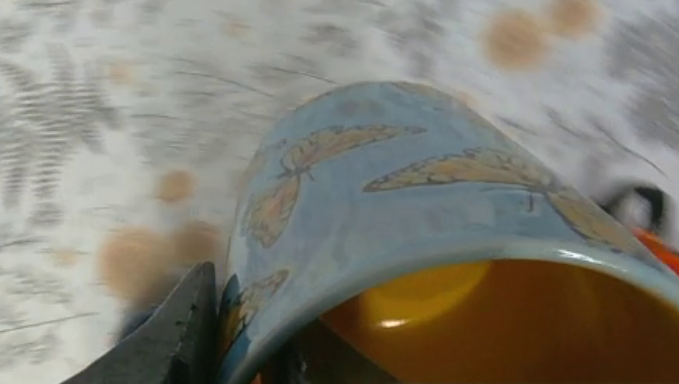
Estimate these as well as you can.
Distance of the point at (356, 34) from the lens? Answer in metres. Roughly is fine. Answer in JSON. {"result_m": 0.43}
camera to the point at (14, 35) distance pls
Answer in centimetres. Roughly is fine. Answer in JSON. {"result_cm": 40}
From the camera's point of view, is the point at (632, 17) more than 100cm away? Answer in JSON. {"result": false}
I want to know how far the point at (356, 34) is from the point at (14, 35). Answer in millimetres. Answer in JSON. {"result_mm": 219}
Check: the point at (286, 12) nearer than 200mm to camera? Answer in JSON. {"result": false}
